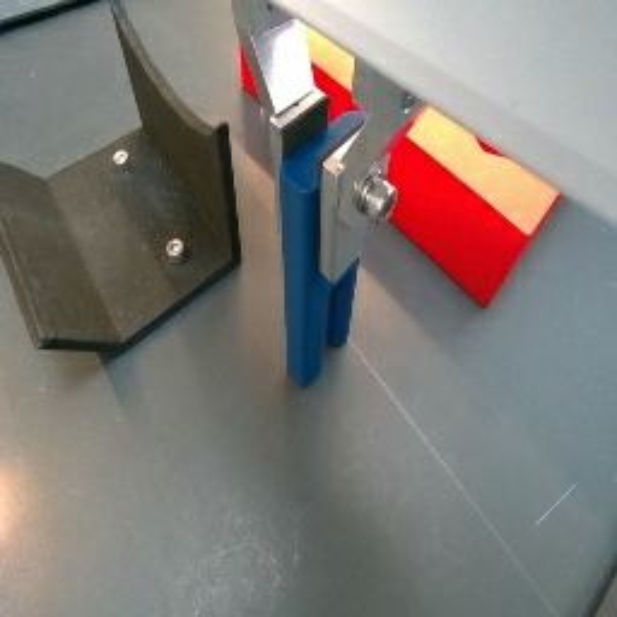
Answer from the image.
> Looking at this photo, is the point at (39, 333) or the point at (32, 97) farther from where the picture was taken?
the point at (32, 97)
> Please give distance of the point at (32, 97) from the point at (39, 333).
about 8.3 in
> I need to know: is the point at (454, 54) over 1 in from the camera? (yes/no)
yes
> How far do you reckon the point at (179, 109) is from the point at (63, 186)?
about 4.0 in
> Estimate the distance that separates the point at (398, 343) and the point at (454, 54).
about 6.2 in
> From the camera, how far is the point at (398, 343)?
about 8.4 in
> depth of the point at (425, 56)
about 2.7 in
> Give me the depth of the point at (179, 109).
about 7.9 in
